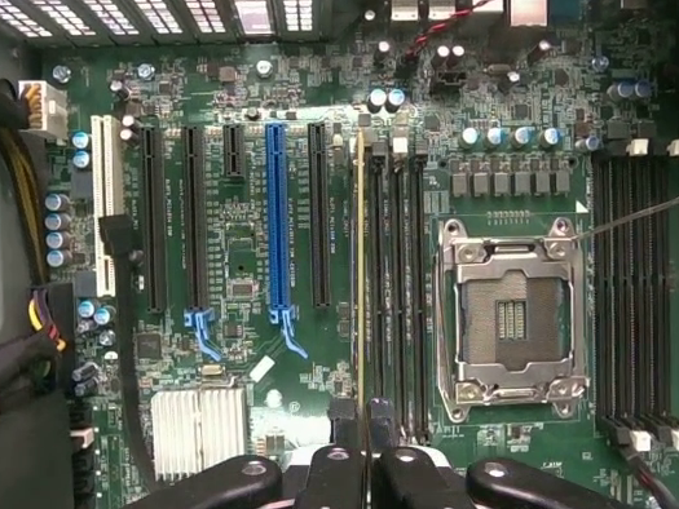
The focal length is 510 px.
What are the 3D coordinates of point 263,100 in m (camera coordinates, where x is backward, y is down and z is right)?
(-0.256, -0.078, -0.039)

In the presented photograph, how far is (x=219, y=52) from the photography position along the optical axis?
10.00 inches

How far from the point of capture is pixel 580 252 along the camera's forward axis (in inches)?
10.38

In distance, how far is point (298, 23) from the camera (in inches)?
9.27

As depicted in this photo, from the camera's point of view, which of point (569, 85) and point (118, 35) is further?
point (569, 85)

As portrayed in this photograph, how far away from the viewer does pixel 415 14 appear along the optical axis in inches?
9.54

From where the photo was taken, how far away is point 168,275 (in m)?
0.257

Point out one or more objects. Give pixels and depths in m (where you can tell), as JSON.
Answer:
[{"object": "ram", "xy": [362, 291]}, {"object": "empty CPU socket", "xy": [512, 319], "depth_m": 0.263}]

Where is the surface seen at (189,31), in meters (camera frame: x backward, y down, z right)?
(-0.239, -0.107, -0.072)

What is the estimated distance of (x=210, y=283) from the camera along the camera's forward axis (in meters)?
0.257

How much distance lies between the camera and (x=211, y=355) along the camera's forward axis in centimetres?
25.8

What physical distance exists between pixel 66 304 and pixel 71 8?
0.135 meters

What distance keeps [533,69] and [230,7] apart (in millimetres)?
155

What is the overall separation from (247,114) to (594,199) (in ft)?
0.601

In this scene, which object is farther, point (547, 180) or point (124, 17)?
point (547, 180)

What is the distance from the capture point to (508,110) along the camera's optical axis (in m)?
0.262

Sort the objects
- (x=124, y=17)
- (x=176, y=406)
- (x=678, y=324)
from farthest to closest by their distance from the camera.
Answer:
(x=678, y=324) > (x=176, y=406) > (x=124, y=17)

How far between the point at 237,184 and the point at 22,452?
0.148 m
